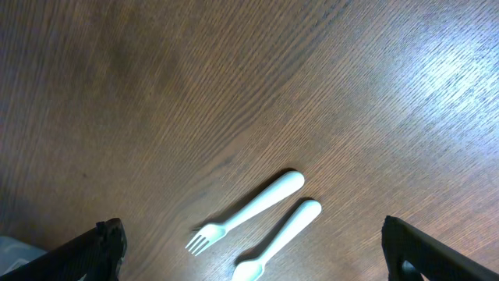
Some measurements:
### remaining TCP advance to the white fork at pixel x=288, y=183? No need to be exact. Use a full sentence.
Looking down the gripper's axis, the fingertips are behind the white fork at pixel x=288, y=183 by 0.13 m.

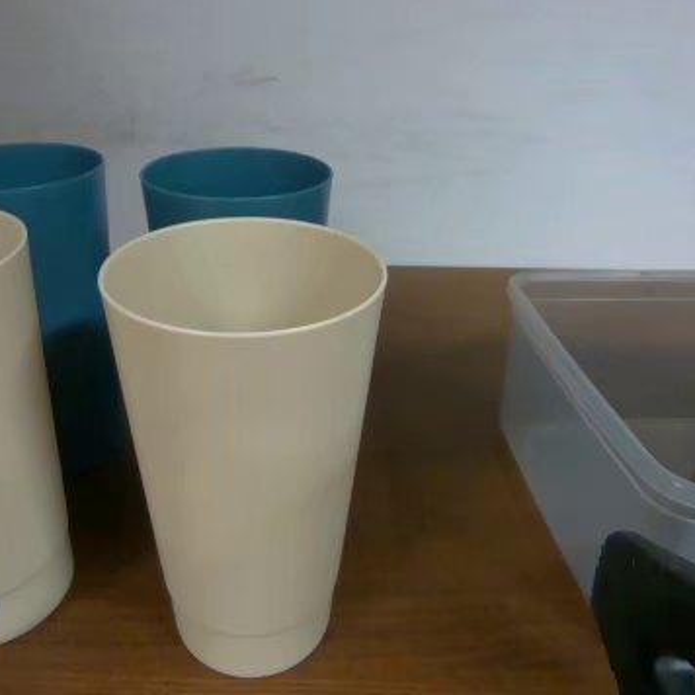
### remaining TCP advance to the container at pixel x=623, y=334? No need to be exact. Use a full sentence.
Looking down the gripper's axis, the fingertips are behind the container at pixel x=623, y=334 by 0.28 m.

